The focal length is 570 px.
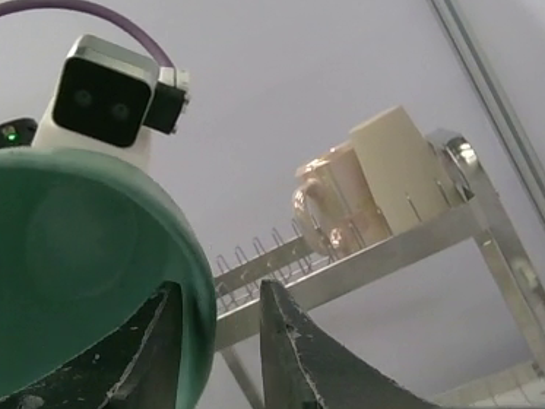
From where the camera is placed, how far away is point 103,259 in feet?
0.61

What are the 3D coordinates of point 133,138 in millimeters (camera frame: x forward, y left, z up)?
(282, 69, 33)

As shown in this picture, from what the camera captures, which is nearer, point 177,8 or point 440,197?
point 440,197

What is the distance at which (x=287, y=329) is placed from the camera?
10.6cm

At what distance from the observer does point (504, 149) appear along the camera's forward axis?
3.145ft

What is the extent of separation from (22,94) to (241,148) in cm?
34.5

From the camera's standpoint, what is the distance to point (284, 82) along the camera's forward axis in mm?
908

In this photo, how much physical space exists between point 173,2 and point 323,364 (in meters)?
0.88

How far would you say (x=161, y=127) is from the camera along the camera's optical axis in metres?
0.28

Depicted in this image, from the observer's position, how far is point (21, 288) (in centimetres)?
17.8

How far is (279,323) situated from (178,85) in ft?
0.61

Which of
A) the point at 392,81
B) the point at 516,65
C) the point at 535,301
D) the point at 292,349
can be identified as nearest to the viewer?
the point at 292,349

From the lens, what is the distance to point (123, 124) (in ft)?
0.91

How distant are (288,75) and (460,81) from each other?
282 mm

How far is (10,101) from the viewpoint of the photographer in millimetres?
847

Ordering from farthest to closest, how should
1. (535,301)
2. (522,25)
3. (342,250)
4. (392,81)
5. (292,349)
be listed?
1. (392,81)
2. (522,25)
3. (342,250)
4. (535,301)
5. (292,349)

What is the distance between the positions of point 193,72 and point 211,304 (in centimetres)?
78.9

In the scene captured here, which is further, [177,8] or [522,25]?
[177,8]

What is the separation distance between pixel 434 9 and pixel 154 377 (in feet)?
3.14

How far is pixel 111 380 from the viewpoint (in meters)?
0.08

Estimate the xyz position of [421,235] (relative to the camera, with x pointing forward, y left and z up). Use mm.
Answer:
(514, -131, -28)

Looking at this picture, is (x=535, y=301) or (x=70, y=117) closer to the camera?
(x=70, y=117)

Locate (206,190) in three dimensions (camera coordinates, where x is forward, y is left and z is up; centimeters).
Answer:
(89.5, 10.4, 2.2)
